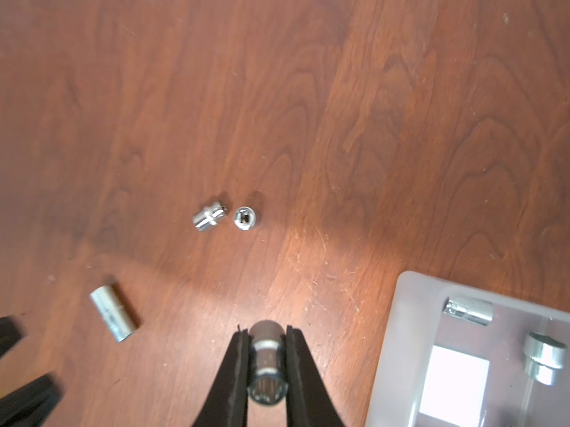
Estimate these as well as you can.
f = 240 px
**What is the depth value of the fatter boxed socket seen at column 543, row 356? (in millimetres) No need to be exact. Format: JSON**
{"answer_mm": 159}

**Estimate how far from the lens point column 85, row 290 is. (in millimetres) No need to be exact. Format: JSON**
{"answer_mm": 218}

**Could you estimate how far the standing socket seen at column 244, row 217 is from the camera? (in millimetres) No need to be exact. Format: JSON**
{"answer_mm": 186}

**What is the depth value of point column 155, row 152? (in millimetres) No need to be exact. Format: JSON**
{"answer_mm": 210}

